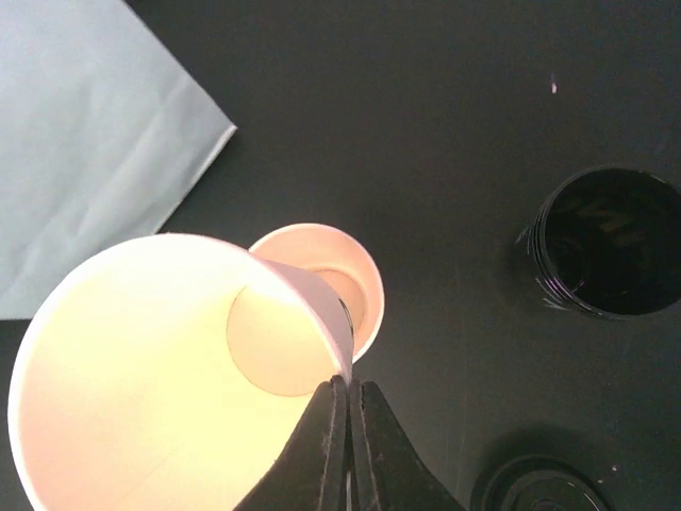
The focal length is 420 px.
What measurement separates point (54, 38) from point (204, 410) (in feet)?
0.63

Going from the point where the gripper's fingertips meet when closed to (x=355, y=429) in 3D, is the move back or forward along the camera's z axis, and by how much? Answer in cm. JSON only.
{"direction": "back", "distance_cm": 2.2}

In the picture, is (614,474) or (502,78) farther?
(502,78)

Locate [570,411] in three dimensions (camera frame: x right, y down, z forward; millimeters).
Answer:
(178, 118, 313)

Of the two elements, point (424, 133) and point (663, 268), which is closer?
point (663, 268)

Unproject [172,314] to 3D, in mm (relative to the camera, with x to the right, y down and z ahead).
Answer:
(-57, 20, 146)

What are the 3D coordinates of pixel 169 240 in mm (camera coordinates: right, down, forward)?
(-39, -4, 97)

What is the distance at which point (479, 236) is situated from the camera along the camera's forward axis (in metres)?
0.34

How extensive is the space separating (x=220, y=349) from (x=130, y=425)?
0.05 metres

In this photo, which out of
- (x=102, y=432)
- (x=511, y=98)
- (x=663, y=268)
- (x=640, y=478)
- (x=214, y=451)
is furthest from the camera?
(x=511, y=98)

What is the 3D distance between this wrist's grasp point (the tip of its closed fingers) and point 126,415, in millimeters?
76

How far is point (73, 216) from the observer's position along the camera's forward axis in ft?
0.89

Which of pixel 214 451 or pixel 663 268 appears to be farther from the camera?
pixel 663 268

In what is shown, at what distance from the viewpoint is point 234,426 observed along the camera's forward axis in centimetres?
15.4

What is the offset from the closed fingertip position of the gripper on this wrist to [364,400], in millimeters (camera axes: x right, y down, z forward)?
(3, -5, -13)

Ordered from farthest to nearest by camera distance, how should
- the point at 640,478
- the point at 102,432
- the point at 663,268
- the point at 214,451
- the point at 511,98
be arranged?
the point at 511,98, the point at 640,478, the point at 663,268, the point at 214,451, the point at 102,432

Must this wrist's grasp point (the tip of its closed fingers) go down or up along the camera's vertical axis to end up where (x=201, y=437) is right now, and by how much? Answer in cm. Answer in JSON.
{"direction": "down", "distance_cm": 2.9}

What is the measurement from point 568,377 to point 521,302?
0.215ft

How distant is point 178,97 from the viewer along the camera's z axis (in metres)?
0.29

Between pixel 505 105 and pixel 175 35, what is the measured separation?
31.8 centimetres

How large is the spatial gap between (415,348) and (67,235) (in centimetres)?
26.5

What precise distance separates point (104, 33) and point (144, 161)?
91 mm

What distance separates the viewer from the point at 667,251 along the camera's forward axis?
0.24 m

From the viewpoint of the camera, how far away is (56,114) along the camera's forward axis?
0.22 m

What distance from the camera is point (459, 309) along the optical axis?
33.4cm

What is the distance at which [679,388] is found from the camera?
0.31m

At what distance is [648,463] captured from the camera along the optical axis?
30.3 centimetres
